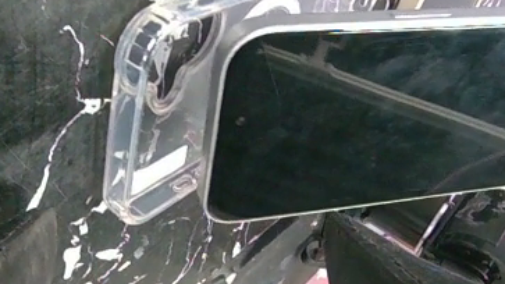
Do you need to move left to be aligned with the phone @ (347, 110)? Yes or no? no
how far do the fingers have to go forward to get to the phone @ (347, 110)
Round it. 1 in
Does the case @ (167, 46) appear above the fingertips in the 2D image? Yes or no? yes
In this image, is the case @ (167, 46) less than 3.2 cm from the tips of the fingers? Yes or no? no
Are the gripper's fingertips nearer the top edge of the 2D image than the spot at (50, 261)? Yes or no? yes
